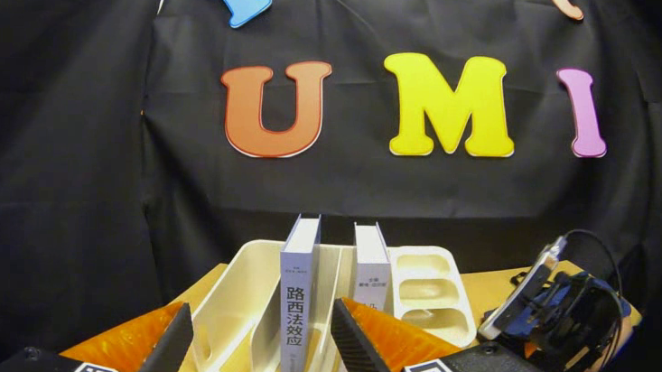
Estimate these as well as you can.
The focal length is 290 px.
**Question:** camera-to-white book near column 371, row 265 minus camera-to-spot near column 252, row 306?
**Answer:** About -207 mm.

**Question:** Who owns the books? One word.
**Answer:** Unknown

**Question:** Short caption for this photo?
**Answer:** Books in a cream organizer below colorful letters

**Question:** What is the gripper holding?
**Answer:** The gripper's fingers are open and don't appear to be holding anything.

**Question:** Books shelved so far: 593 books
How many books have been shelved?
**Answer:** So far, 593 books have been shelved.

